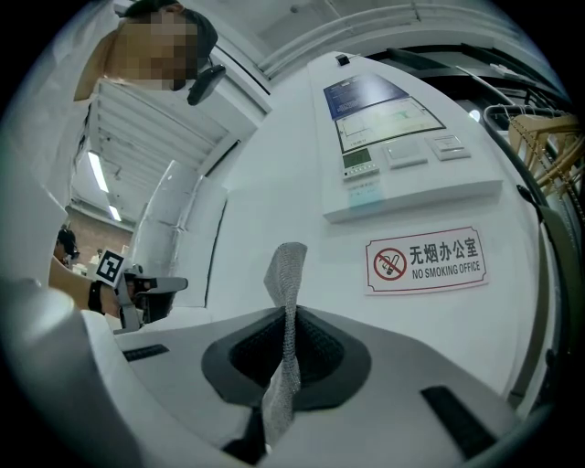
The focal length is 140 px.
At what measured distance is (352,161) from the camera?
12.16 inches

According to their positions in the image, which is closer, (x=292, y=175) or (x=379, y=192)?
(x=379, y=192)

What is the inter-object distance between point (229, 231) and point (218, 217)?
16.7 cm

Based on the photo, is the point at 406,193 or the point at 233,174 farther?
the point at 233,174

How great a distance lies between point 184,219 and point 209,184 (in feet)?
0.882

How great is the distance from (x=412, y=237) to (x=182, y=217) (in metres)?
0.851

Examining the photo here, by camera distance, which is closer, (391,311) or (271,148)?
(391,311)

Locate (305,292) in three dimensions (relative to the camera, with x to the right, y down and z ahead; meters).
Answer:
(0.032, 0.143, 0.328)

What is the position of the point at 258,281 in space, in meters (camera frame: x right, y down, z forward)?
(-0.113, 0.151, 0.431)

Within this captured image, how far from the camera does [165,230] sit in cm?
48.6

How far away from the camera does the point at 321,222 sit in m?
0.372

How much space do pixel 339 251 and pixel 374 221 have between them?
0.108m

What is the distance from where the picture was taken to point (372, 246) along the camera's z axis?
27.6 cm

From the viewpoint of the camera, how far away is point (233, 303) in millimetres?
464

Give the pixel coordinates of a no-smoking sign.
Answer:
(426, 261)

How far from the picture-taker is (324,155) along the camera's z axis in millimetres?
391

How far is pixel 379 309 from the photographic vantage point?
0.225 m

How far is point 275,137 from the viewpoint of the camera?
75.5 centimetres
